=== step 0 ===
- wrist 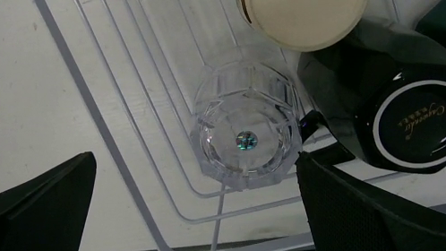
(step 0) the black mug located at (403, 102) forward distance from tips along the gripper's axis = 0.026 metres.
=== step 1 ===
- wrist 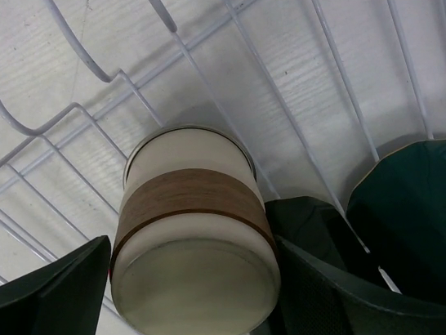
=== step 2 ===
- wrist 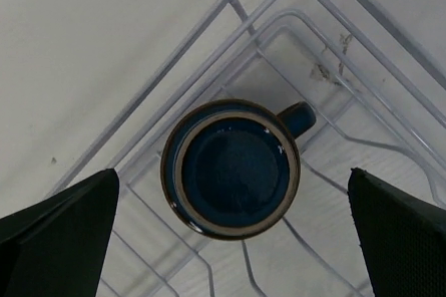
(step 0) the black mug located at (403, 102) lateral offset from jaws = 0.102 metres to the right.
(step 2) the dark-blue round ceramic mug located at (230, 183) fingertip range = 0.017 metres.
